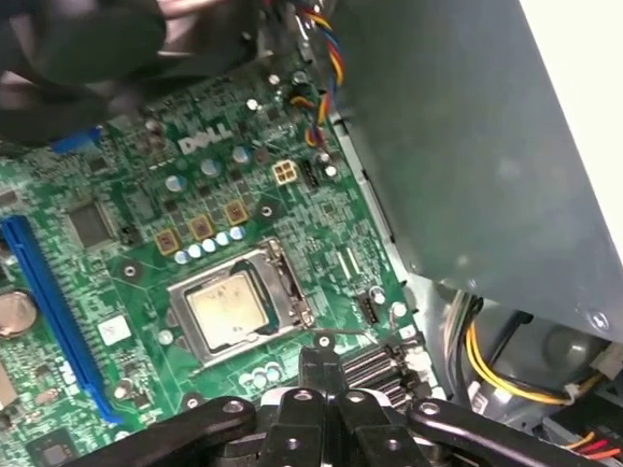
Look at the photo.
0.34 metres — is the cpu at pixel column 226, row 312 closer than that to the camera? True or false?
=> true
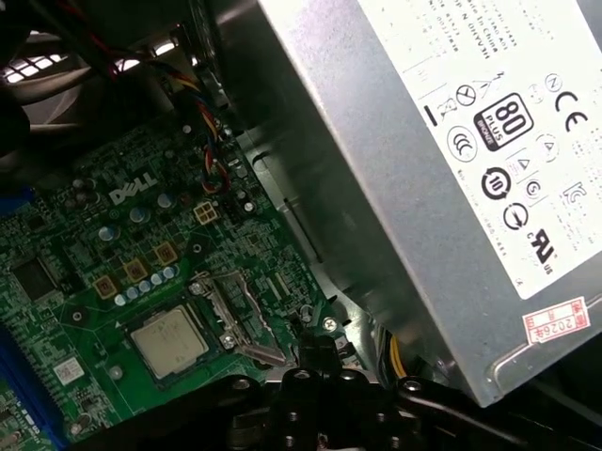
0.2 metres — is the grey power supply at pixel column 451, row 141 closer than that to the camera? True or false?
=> true
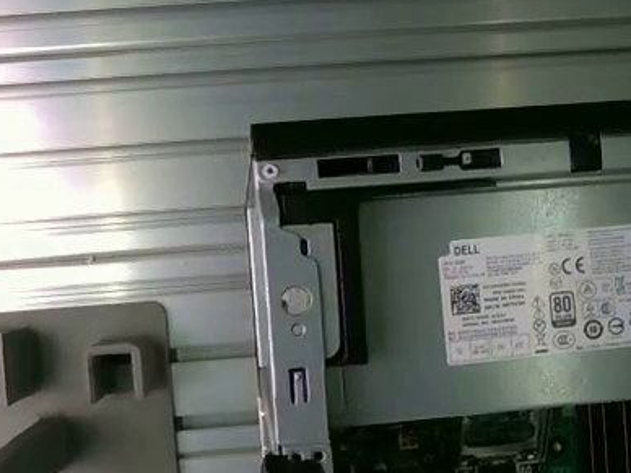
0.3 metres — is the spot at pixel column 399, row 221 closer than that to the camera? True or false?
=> true
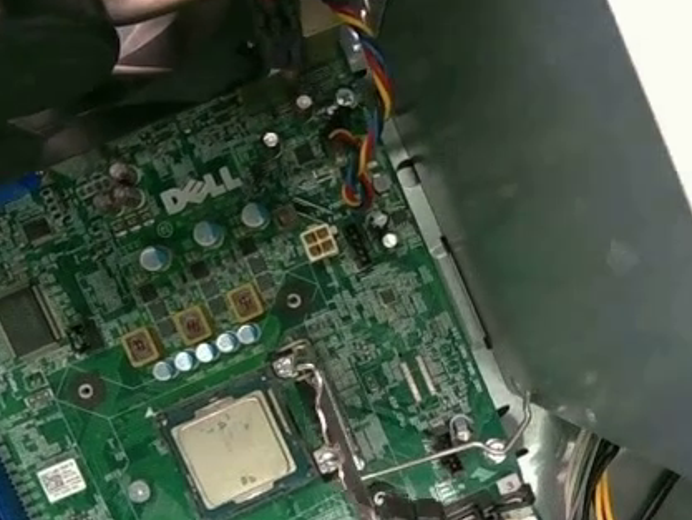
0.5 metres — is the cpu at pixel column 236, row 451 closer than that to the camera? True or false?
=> true
